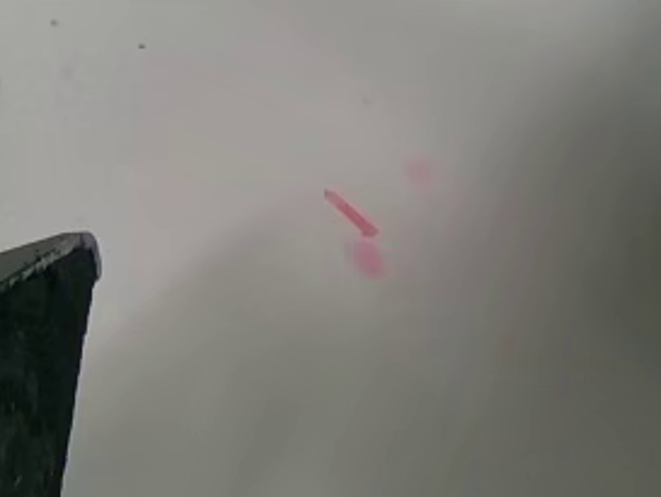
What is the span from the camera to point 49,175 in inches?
7.02

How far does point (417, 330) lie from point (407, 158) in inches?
1.76

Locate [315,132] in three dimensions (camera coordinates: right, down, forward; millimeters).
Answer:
(-3, -26, 209)

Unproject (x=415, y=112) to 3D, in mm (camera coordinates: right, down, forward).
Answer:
(20, -32, 223)

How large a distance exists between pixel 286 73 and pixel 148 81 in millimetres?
33

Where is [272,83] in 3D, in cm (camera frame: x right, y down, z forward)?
(-1.3, -3.7, 21.4)

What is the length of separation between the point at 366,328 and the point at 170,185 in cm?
4.7

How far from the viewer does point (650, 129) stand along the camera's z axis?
247mm

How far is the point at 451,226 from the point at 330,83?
0.146 ft

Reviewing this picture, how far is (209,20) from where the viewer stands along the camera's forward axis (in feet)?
0.715

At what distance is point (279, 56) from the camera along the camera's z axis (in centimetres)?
21.9

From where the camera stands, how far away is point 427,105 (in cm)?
22.7

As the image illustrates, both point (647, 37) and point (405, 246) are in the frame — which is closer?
point (405, 246)

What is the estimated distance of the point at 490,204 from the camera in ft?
0.701

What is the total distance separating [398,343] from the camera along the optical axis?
184mm

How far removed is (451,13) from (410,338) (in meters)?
0.103

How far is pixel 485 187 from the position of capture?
216 millimetres

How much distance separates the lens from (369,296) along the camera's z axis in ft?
0.618

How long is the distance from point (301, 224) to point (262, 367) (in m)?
0.034

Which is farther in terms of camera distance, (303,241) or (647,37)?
(647,37)

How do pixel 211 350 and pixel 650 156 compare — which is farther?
pixel 650 156
